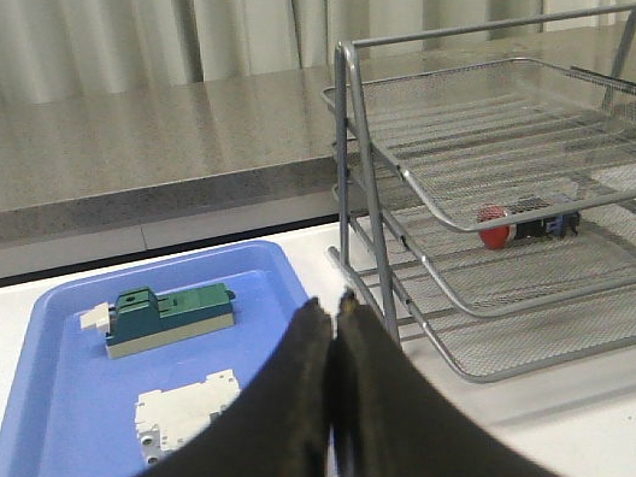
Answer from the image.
Please report the distance between the lens and point (596, 125). Measure in meters.

0.550 m

Please report the distance between the lens and point (377, 86). Measure in meters.

0.680 m

Of the two, point (534, 153) and point (202, 301), which is closest to the camera?

point (534, 153)

Is it the case that point (347, 129) is closer to the camera than point (519, 241)?

nope

